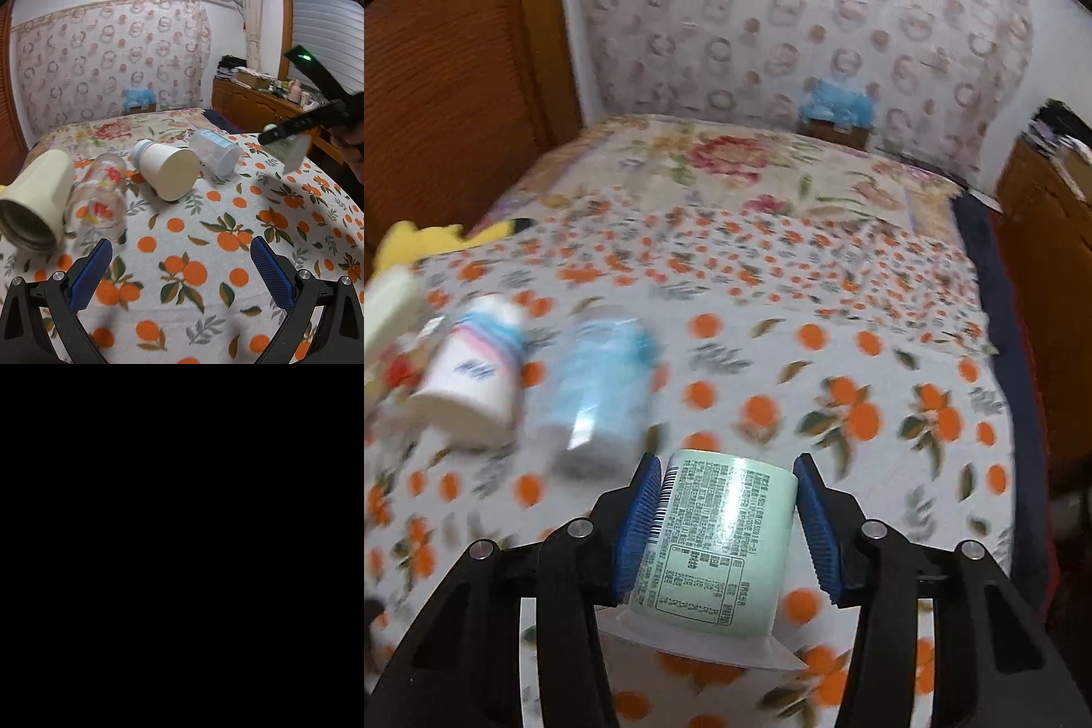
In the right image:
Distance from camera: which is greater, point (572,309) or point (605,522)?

That would be point (572,309).

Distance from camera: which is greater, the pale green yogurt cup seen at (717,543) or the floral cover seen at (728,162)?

That would be the floral cover.

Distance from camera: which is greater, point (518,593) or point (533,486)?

That would be point (533,486).

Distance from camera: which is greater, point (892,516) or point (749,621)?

That would be point (892,516).

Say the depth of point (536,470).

It's roughly 18.3 cm from the lens.

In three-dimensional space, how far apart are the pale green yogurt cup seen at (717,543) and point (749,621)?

About 2.5 cm apart.

